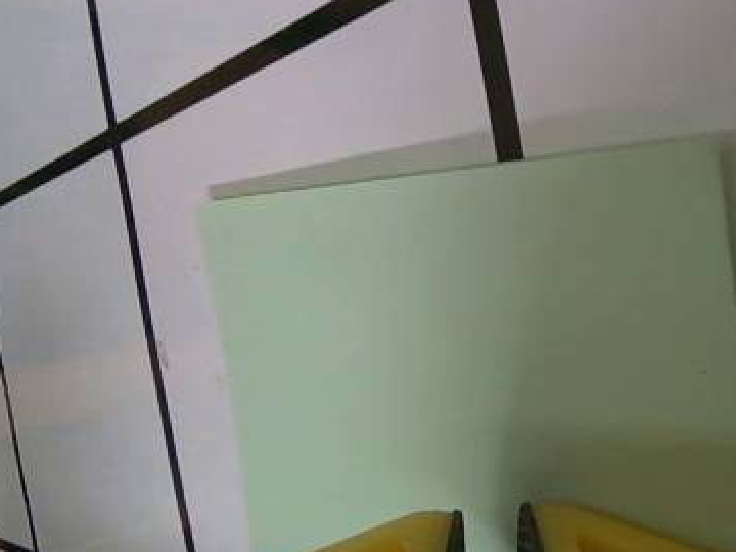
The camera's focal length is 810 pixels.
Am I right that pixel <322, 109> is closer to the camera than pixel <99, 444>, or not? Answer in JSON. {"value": true}
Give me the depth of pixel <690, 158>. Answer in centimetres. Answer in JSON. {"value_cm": 7.3}
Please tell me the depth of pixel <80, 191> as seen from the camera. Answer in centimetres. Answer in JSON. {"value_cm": 18.4}
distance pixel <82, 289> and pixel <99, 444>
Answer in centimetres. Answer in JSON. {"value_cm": 3.7}
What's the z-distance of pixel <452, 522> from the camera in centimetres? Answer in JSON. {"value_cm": 8.9}
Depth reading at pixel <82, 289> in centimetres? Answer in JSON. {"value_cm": 19.1}
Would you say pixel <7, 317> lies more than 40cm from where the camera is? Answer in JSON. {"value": false}
